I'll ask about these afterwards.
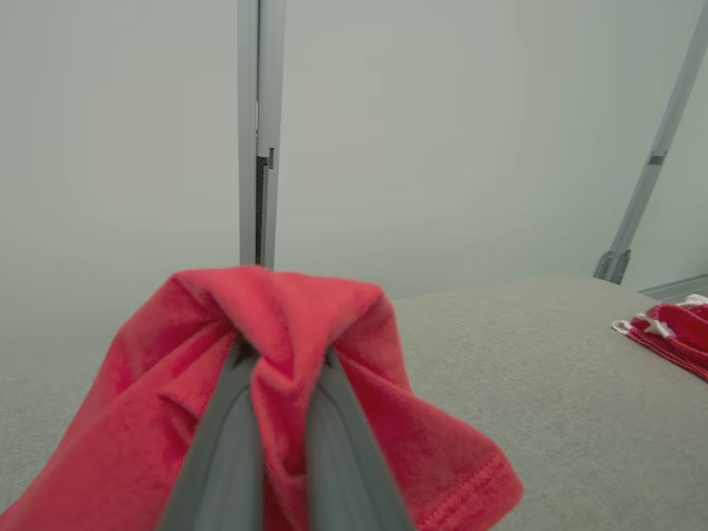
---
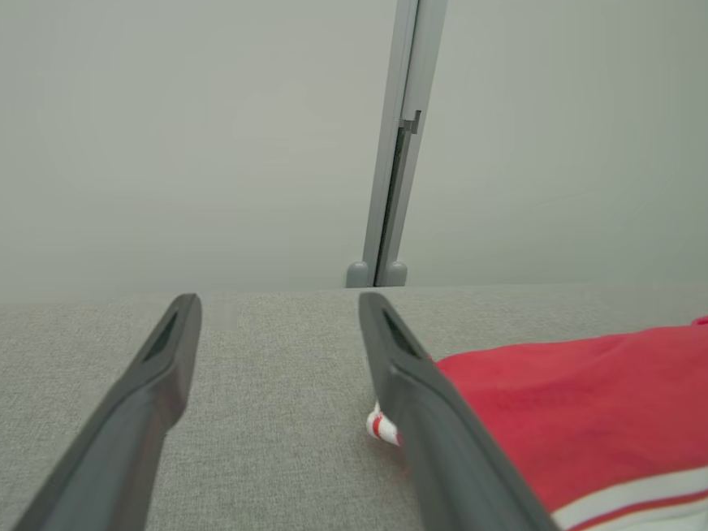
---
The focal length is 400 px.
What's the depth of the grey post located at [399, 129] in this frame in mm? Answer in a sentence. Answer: That's 684 millimeters.
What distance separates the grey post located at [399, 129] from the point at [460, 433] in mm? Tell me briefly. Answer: roughly 668 millimeters
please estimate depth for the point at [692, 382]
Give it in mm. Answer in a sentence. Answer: That's 219 millimeters.
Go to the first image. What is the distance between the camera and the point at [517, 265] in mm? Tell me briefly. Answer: Depth: 1138 millimeters.
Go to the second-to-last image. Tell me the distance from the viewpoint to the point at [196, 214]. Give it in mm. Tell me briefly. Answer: 655 millimeters.
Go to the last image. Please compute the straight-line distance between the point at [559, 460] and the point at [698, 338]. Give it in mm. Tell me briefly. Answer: Straight line: 128 millimeters.
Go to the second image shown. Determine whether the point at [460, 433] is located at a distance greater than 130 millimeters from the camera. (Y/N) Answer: N
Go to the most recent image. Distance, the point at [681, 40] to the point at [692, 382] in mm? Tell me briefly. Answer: Approximately 744 millimeters.
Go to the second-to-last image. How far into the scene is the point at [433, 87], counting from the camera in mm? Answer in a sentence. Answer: The depth is 791 millimeters.
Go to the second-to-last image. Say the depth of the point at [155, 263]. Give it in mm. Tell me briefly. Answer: Looks like 649 millimeters.
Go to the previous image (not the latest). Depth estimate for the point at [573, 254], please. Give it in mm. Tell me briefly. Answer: 1186 millimeters, roughly.
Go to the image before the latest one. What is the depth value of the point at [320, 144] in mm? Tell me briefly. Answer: About 721 millimeters from the camera.
